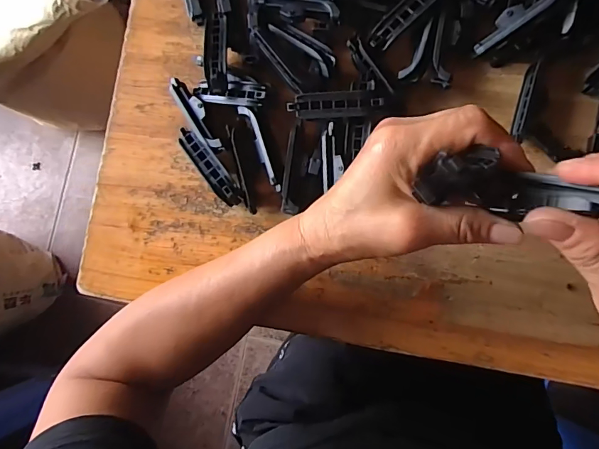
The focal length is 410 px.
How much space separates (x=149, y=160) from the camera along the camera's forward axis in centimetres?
34.9

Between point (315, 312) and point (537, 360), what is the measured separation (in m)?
0.16

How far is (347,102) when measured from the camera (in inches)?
12.21

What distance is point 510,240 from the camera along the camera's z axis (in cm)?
20.5

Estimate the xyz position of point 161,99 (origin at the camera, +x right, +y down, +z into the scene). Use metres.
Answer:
(-0.119, -0.108, 0.358)

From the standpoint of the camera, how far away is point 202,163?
0.33 m

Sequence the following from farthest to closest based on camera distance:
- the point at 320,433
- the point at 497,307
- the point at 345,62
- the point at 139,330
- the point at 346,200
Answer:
the point at 320,433, the point at 345,62, the point at 497,307, the point at 139,330, the point at 346,200

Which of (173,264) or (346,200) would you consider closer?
(346,200)

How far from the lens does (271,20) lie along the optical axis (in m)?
0.34

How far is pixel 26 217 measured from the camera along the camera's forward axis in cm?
115.3

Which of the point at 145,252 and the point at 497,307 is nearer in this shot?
the point at 497,307

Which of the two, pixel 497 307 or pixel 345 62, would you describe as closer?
pixel 497 307

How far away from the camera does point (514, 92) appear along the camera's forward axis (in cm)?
32.1

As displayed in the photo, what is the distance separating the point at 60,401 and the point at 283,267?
0.18 m

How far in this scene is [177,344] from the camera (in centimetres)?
27.3

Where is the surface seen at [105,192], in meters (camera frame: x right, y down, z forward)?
(-0.164, -0.027, 0.351)

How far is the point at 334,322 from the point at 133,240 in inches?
7.00

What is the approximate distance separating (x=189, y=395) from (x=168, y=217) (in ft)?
2.76

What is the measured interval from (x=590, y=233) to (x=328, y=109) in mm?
194

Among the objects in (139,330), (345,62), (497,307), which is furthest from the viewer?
(345,62)

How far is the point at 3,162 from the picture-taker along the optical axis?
1.19 m

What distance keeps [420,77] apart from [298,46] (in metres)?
0.10

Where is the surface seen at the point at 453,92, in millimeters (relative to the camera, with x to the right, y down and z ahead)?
(120, -103, 323)
